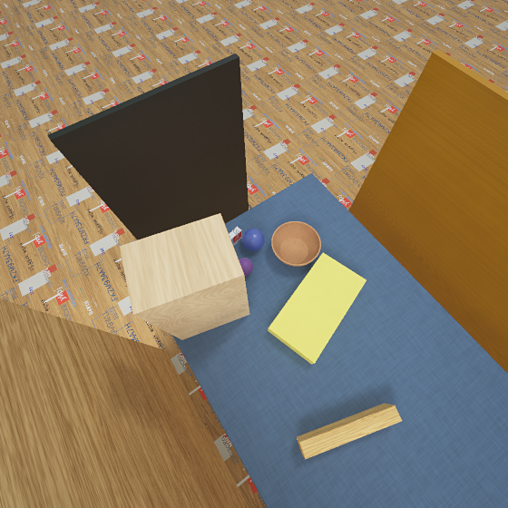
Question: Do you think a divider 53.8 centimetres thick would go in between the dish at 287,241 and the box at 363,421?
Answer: No.

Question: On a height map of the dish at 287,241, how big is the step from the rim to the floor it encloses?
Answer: 4.1 centimetres.

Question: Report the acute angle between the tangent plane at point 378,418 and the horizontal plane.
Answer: 1 degree.

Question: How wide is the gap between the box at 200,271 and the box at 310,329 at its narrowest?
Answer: 5.0 centimetres.

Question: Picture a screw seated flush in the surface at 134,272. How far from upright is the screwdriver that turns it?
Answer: 0 degrees.

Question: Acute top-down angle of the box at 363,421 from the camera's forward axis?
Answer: 74 degrees.

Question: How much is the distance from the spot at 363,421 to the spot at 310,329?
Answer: 17.1 centimetres.

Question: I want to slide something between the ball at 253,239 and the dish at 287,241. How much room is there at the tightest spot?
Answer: 1.9 centimetres.

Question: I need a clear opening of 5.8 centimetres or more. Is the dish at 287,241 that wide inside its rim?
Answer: Yes.

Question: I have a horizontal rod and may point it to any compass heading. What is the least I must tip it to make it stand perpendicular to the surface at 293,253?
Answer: 90 degrees.

